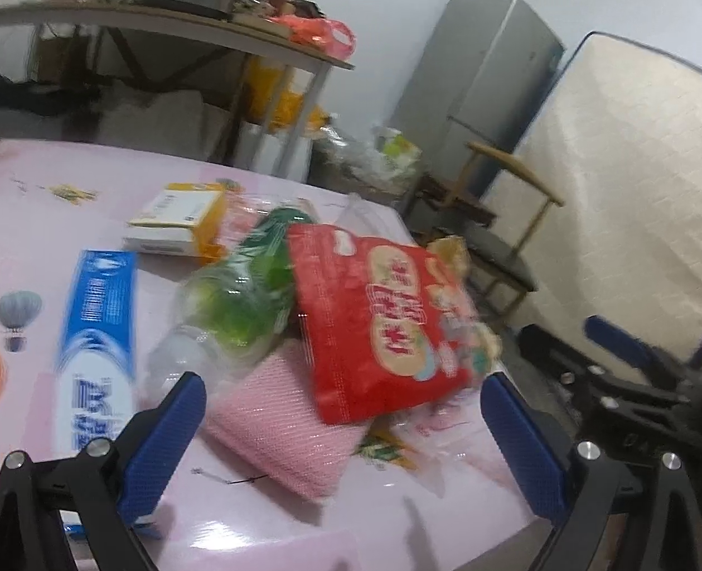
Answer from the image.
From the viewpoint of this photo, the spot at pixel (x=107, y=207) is 0.30m away.
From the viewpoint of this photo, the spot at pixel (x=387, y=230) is 0.54m away.
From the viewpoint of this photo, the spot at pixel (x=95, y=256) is 0.20m away.
